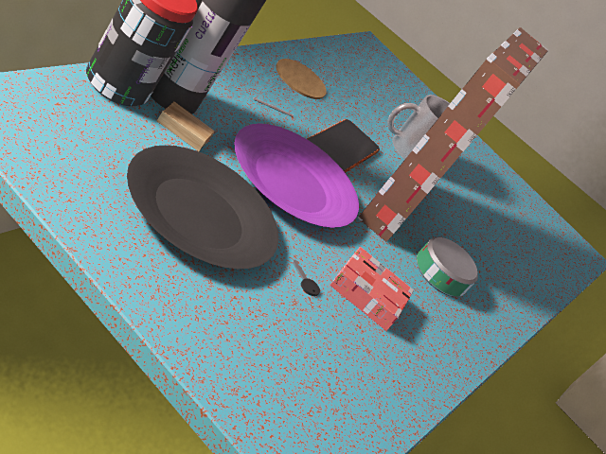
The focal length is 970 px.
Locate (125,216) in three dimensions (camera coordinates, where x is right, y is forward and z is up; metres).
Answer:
(-0.193, 1.064, 0.012)

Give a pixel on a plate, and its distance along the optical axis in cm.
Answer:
(203,206), 114.7 cm

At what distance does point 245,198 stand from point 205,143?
10.4cm

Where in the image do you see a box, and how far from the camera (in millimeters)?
[453, 132], 1230 millimeters

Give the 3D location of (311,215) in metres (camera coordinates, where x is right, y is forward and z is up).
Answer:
(0.012, 1.257, 0.015)

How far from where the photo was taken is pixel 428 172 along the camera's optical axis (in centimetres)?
126.3

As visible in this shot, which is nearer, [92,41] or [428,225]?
[428,225]

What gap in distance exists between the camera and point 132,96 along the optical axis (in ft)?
3.94

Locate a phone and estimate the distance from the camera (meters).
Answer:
(345, 144), 1.444 meters

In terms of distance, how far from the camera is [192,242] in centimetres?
108.6

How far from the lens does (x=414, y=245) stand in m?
1.36

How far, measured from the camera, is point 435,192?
1.51 m

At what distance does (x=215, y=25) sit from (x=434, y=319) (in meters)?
0.46

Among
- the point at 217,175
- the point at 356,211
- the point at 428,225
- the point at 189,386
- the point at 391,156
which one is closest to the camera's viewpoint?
the point at 189,386

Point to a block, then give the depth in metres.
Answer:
(186,126), 1.222 metres

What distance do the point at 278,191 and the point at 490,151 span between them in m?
0.62

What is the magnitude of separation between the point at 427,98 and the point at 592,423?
1.59 m

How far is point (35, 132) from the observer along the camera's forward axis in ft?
3.55

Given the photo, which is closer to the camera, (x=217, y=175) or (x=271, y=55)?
(x=217, y=175)

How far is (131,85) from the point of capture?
3.893 feet

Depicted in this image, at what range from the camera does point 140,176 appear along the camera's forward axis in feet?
3.63
